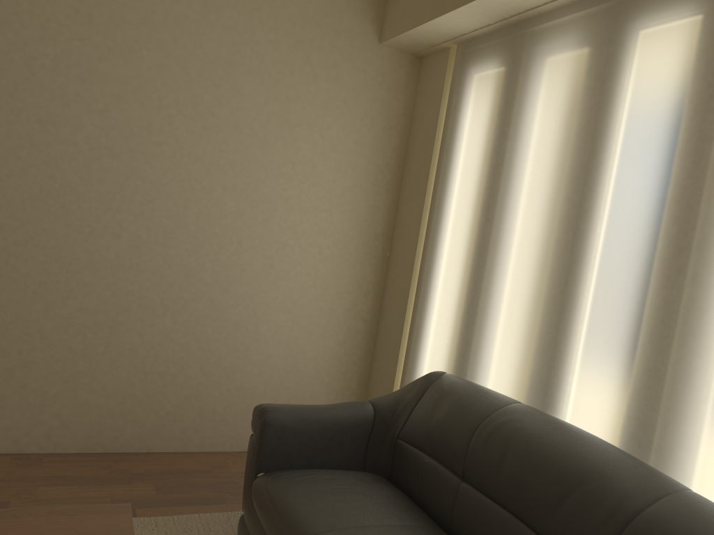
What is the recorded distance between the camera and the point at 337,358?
3.98m

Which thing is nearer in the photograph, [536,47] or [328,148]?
[536,47]

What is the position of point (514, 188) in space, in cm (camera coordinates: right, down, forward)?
(74, -37, 289)

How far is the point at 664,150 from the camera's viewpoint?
7.10 feet

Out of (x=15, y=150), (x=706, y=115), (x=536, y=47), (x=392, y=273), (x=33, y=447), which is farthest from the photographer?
(x=392, y=273)

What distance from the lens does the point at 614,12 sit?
2448 mm

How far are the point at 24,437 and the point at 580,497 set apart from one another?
112 inches

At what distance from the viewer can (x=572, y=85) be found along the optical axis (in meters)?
2.62

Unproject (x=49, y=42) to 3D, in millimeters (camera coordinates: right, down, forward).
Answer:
(-1546, -1132, 3104)

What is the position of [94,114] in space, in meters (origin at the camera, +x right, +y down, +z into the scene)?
(-1.37, -0.80, 3.23)

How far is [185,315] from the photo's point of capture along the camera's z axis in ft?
11.7

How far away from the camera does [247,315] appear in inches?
146

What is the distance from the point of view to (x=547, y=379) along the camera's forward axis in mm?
2553

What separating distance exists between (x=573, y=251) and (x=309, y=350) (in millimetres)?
1911

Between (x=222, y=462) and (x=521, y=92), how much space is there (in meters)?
2.60

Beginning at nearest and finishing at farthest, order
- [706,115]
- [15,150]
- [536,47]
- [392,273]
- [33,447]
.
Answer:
[706,115] → [536,47] → [15,150] → [33,447] → [392,273]

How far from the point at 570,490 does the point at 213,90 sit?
2.71m

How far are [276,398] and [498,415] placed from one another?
1.87m

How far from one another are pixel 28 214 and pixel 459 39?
2.48 metres

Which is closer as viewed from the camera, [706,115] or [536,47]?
[706,115]

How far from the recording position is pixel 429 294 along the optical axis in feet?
11.4

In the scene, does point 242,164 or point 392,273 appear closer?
point 242,164

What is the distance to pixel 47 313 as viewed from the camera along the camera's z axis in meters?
3.27
